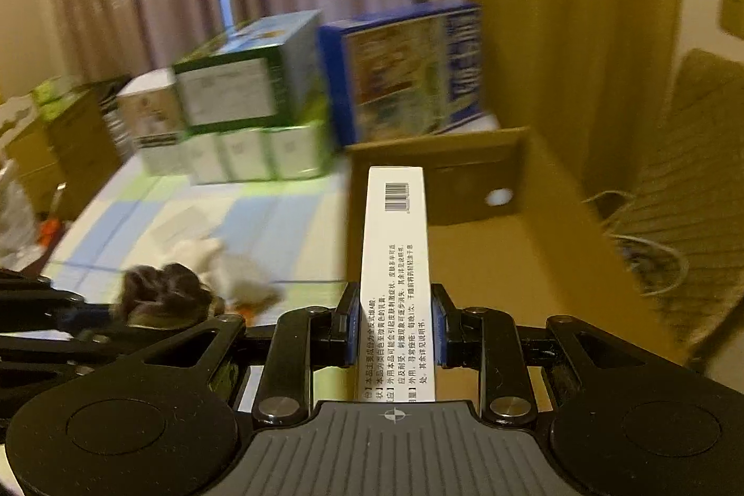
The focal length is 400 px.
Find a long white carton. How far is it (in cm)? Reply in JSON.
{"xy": [396, 331], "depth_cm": 11.8}
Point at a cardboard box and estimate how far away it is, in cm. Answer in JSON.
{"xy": [402, 69], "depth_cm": 60.1}
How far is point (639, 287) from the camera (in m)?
0.24
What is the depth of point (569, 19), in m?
0.68
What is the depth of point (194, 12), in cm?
137.6
